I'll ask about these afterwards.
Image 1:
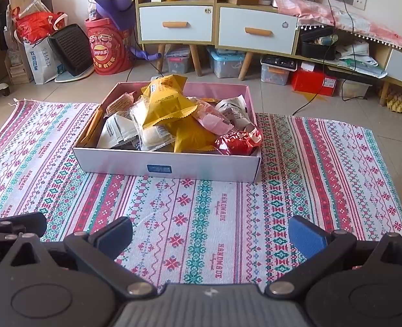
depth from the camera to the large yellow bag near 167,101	29.6 cm
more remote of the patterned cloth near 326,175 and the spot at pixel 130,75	the spot at pixel 130,75
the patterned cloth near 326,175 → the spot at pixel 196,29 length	98.6 cm
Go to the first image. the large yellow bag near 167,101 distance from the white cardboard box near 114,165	11.1 cm
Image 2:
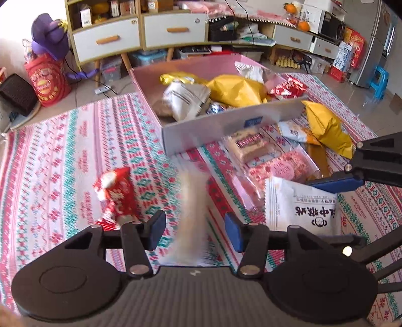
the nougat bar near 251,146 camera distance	21.2 cm
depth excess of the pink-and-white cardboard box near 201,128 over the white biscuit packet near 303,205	8.4 cm
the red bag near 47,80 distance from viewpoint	75.4 cm
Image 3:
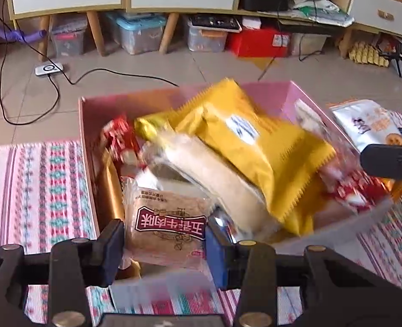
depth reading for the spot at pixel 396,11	119.3 cm
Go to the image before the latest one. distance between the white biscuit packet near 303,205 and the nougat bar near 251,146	10.4 cm
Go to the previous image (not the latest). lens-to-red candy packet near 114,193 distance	15.5 cm
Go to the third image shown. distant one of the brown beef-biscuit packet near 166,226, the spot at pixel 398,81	the spot at pixel 398,81
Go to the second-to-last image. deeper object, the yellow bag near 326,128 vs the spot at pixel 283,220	the yellow bag near 326,128
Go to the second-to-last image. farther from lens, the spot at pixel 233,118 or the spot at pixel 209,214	the spot at pixel 233,118
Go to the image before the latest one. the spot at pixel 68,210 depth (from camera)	17.2 cm
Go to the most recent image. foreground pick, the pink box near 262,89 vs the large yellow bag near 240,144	the large yellow bag
